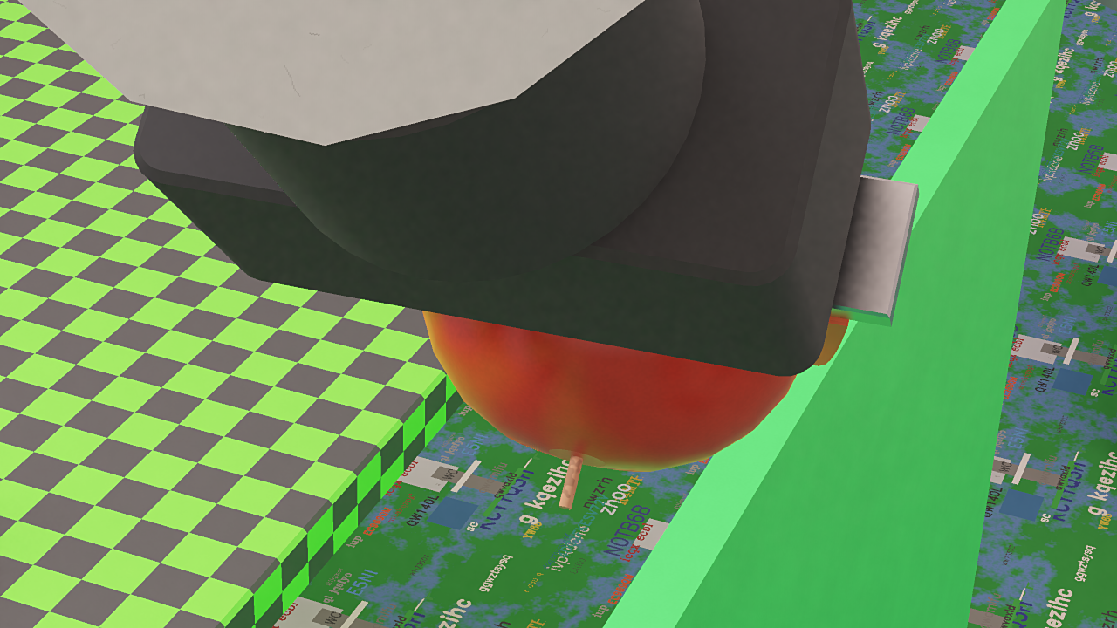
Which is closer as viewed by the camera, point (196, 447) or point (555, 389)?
point (555, 389)

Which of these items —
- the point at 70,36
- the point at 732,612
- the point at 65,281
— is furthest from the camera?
the point at 65,281

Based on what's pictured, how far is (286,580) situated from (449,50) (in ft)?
2.401

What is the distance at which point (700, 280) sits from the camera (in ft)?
1.064

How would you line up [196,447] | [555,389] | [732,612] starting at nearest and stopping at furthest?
[555,389]
[732,612]
[196,447]

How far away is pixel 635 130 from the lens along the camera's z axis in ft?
0.998

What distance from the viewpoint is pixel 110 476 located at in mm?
948

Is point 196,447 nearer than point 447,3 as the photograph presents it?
No

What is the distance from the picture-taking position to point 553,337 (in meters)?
0.414

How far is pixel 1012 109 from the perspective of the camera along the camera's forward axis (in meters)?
1.101

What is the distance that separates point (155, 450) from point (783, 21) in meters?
0.676

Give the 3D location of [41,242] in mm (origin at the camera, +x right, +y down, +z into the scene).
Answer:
(-257, -35, 1119)

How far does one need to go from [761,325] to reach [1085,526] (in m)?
1.844

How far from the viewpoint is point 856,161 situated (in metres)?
0.366

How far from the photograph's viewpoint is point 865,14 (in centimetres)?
315.3

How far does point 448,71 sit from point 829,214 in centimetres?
15.4

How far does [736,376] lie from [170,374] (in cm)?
63.2

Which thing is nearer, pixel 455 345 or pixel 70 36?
pixel 70 36

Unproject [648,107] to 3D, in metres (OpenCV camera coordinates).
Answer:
(0.012, -0.028, 0.304)

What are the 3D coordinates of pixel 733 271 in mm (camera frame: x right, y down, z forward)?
(25, -6, 321)

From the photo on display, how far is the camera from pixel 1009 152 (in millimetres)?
1122

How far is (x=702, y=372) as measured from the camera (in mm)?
418

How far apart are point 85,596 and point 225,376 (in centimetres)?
16.6
